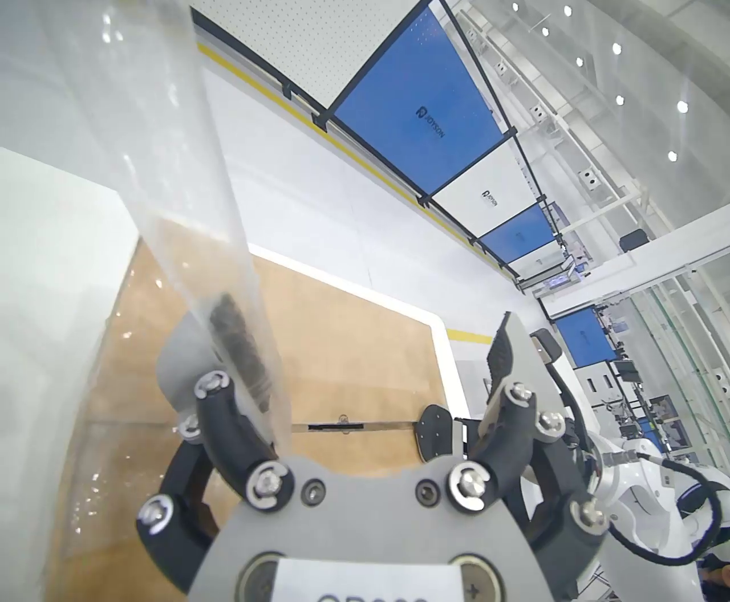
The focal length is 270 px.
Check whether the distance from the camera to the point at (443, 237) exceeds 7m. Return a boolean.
False
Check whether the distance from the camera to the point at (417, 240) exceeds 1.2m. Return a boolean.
True
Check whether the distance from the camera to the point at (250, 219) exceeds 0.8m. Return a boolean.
True
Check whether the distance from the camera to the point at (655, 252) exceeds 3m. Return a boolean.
True
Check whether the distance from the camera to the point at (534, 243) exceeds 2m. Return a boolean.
True
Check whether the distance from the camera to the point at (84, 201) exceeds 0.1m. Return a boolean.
True
